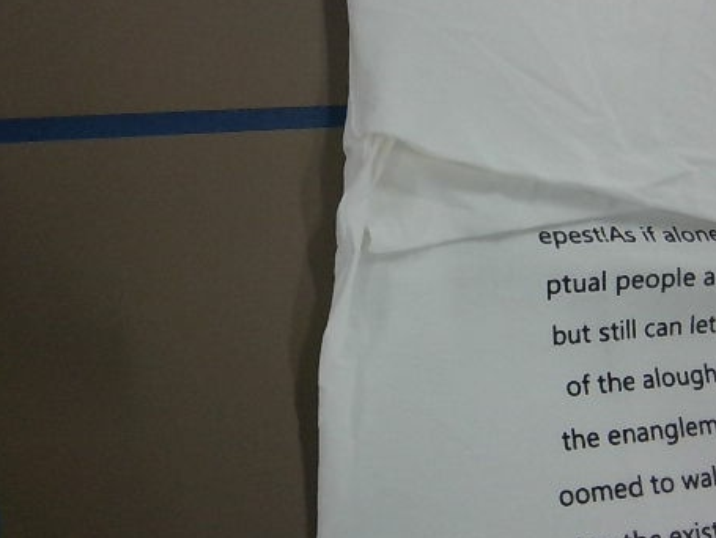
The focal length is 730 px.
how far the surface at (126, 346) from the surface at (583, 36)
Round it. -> 0.25 m.
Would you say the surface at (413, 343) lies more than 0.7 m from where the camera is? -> Nope.
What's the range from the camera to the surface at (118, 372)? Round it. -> 0.28 m.
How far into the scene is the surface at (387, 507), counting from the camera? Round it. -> 0.30 m.
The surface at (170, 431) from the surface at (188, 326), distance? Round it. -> 0.04 m.
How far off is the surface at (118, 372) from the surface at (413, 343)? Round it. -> 0.12 m.
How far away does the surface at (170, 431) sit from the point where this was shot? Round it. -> 0.28 m.
